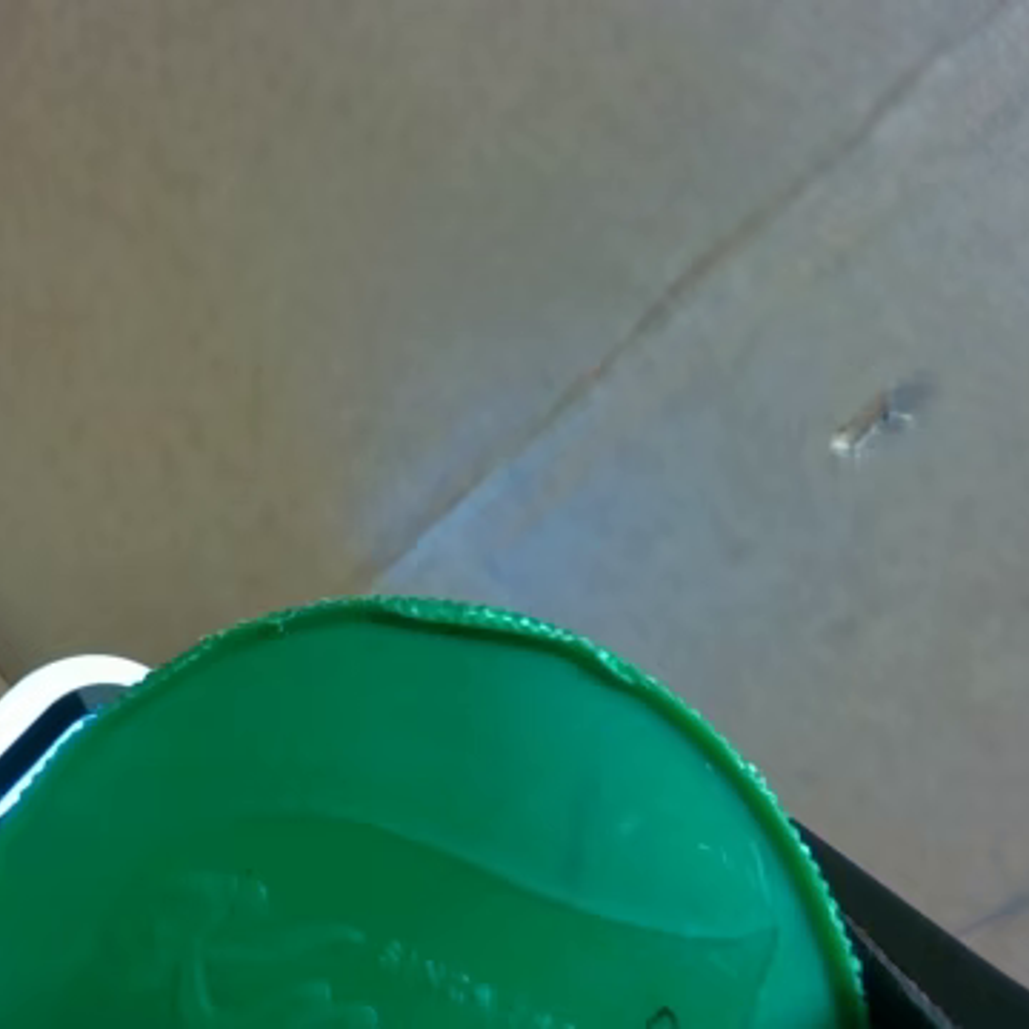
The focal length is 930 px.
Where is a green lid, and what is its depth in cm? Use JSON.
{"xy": [401, 824], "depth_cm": 6.4}
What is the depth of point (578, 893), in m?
0.06
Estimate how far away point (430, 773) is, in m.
0.07
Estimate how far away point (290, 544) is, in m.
0.24
